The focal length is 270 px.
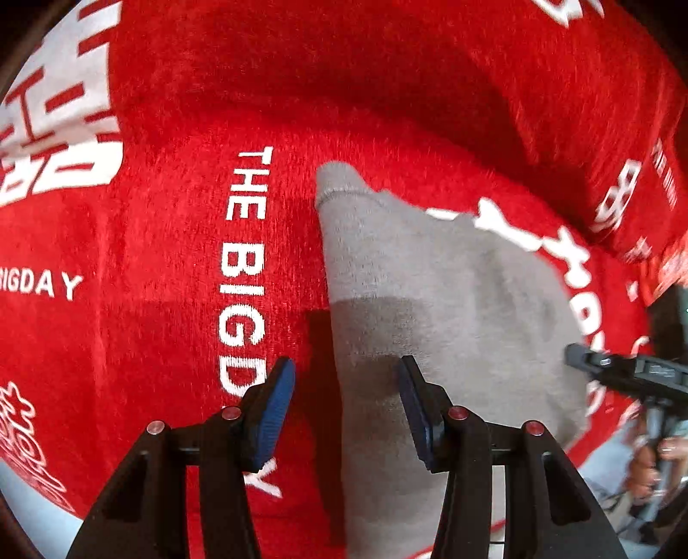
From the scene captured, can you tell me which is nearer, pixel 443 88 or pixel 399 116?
pixel 443 88

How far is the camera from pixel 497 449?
63 mm

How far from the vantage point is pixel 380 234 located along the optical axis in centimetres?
18.6

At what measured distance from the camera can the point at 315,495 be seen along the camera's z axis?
0.168 metres

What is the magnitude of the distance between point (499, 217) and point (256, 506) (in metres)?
0.407

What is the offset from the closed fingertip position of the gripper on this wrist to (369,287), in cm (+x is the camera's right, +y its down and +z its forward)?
(1.5, -3.8, 3.5)

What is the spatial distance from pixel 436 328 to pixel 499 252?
12.3 cm

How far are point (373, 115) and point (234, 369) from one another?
277 millimetres

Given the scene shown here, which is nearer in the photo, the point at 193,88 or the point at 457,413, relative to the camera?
the point at 457,413

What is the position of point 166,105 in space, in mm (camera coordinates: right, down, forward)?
(-199, -207, 189)

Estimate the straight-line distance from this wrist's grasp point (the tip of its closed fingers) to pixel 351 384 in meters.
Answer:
0.027

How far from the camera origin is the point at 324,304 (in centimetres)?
21.0

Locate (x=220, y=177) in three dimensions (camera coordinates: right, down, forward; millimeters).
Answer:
(-123, -113, 225)

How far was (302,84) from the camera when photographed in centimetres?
19.8

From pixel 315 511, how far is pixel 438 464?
172 millimetres

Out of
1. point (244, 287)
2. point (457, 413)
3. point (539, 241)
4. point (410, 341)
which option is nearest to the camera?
point (457, 413)

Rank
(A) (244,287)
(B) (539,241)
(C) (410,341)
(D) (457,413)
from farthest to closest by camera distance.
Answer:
(B) (539,241) > (A) (244,287) > (C) (410,341) > (D) (457,413)

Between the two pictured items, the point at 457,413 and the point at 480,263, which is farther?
the point at 480,263

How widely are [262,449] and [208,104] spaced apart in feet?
1.020

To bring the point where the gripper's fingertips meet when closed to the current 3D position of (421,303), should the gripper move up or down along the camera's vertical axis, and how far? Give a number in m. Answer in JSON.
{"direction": "up", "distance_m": 0.027}

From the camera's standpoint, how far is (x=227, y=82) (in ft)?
0.603

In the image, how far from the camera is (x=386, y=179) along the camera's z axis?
0.264 m

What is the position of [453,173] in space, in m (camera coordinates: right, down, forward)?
(0.137, -0.150, 0.293)

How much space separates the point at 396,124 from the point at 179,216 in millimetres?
245

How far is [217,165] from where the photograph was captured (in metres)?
0.227

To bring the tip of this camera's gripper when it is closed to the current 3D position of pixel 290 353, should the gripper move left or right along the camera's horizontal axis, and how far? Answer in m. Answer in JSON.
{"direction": "left", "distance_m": 0.040}

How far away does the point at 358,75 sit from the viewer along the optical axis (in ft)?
0.612
